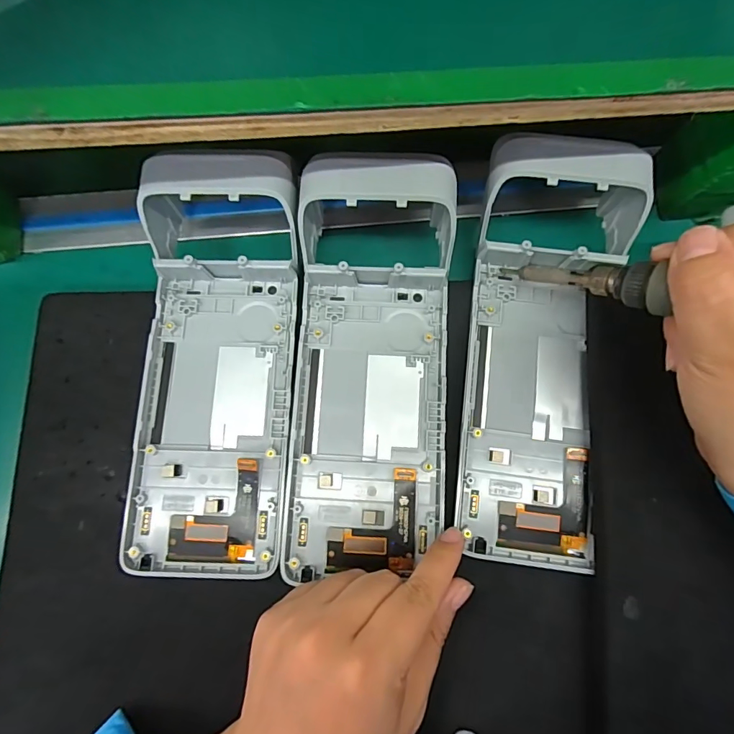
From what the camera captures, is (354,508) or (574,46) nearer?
(354,508)

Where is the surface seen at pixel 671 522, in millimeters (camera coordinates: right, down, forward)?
(146, 75, 209)

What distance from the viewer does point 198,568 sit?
0.717 ft

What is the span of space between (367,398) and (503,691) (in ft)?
0.508

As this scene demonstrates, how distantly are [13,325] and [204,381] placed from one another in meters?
0.146

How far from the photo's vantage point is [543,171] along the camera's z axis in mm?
219

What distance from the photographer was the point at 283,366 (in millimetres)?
241

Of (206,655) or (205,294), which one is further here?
(205,294)

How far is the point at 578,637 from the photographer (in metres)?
0.211

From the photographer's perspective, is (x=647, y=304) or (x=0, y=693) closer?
(x=647, y=304)

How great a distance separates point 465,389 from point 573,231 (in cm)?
12.4

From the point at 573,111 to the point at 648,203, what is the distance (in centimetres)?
7.6

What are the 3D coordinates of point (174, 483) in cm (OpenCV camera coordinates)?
(-9.9, 6.0, 22.5)

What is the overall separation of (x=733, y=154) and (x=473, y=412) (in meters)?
0.183

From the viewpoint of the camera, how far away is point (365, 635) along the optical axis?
0.160m

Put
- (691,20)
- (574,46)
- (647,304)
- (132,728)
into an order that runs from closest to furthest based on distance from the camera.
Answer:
(647,304) → (132,728) → (691,20) → (574,46)

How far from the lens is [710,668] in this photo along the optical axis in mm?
201

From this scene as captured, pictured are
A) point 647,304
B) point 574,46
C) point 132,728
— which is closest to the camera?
point 647,304

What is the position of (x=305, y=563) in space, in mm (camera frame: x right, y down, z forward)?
(-31, 98, 217)

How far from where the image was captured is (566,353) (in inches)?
9.51

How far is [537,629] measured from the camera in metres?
0.216

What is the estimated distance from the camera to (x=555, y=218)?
10.72 inches
